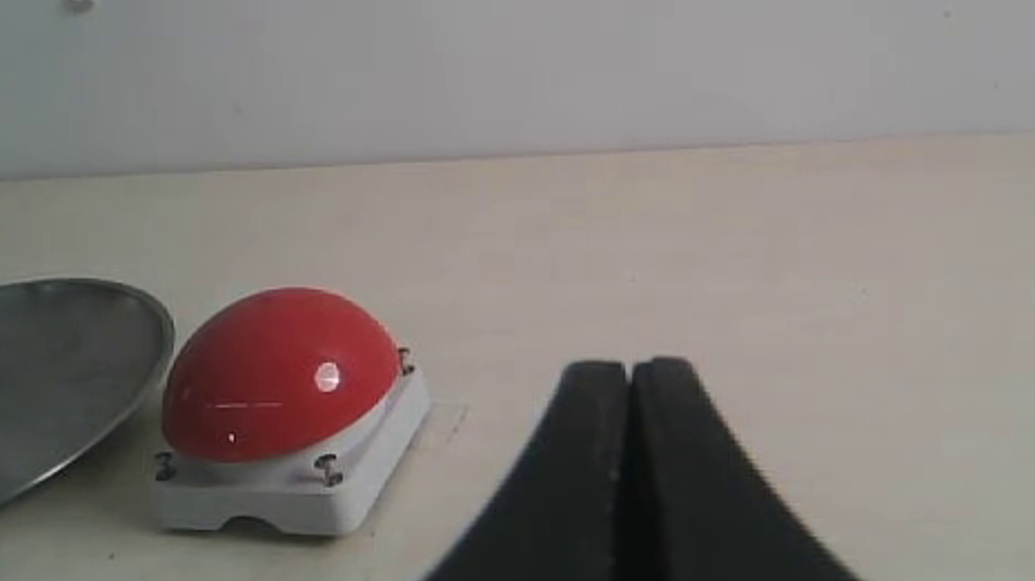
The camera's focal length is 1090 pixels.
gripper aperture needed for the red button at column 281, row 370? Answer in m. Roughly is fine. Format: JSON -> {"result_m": 0.10}
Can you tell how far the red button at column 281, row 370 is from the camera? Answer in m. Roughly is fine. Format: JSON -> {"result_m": 0.41}
